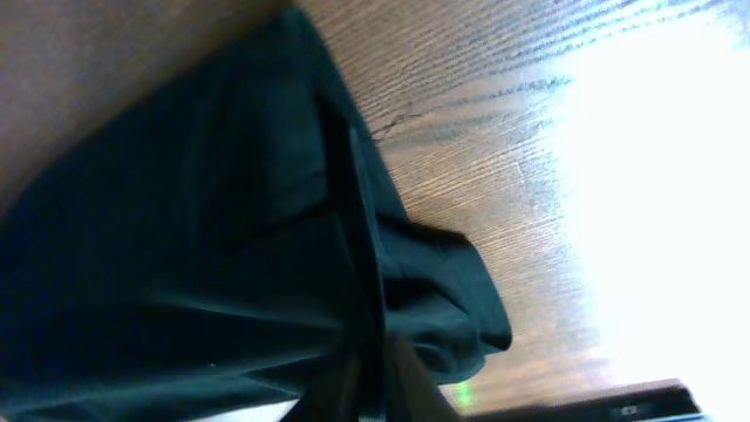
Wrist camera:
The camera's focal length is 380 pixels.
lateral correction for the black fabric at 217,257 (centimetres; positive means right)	-9.0
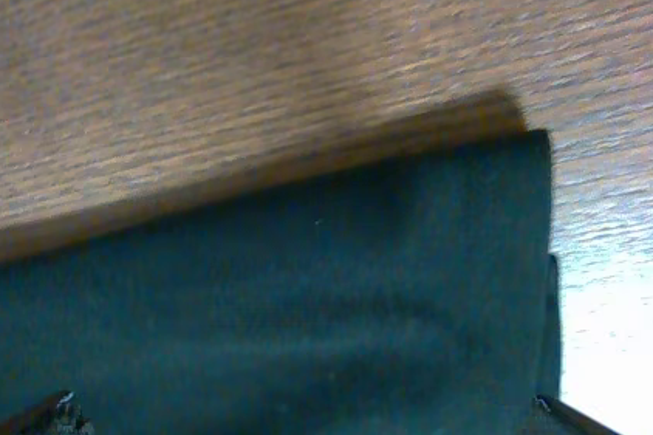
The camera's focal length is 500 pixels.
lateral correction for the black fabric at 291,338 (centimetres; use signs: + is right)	-0.3
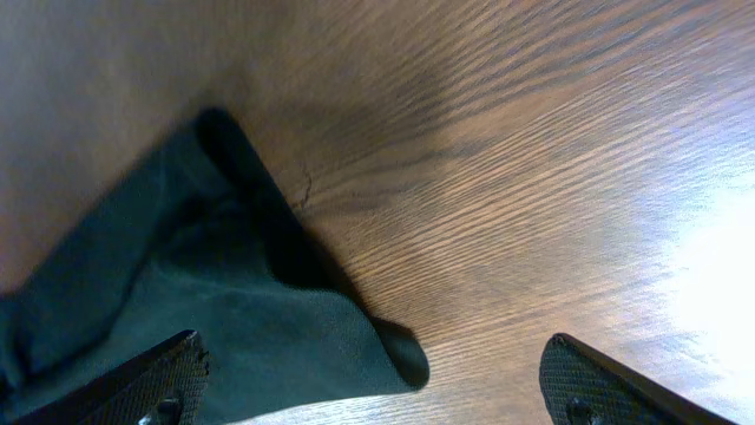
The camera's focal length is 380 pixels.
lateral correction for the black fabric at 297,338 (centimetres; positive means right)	-3.8
